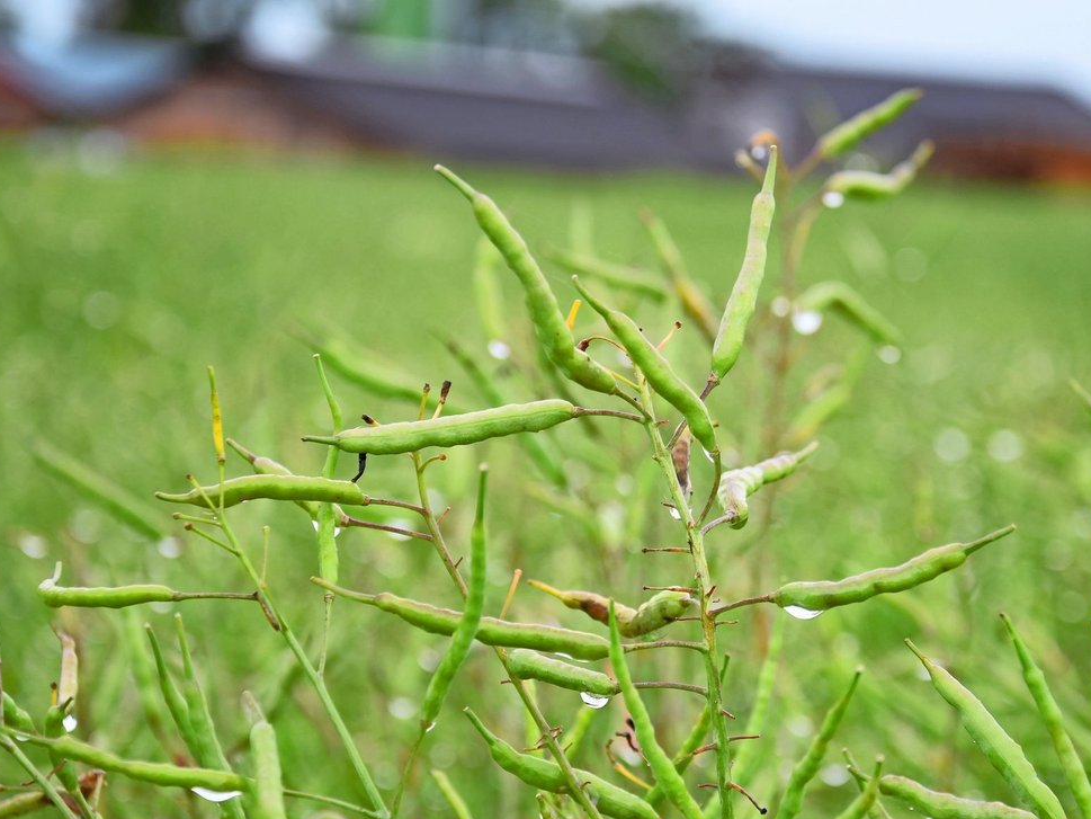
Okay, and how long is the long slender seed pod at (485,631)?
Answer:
Approx. 0.052 metres.
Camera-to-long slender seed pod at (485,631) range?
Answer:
Approx. 0.313 metres.
